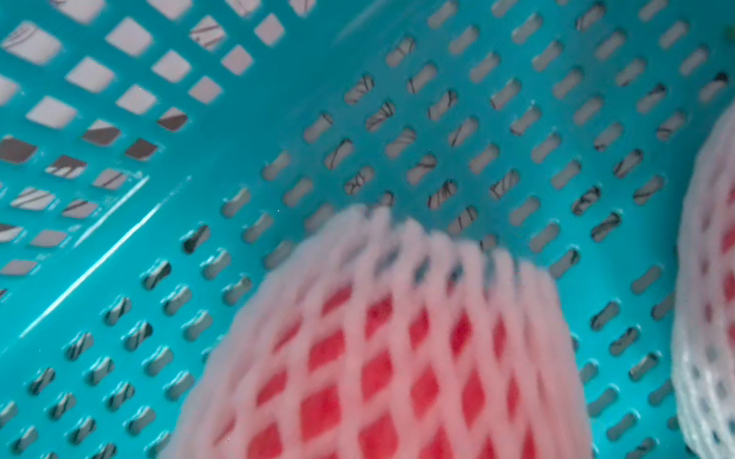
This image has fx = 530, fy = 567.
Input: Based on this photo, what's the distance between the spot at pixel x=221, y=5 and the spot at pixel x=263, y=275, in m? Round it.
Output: 0.07
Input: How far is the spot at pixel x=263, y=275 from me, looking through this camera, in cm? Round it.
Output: 16
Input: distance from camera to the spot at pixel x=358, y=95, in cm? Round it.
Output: 15
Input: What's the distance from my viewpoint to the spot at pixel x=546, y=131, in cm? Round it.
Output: 14
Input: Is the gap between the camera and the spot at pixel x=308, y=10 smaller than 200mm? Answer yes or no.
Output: Yes.
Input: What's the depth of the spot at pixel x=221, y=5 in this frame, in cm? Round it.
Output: 12
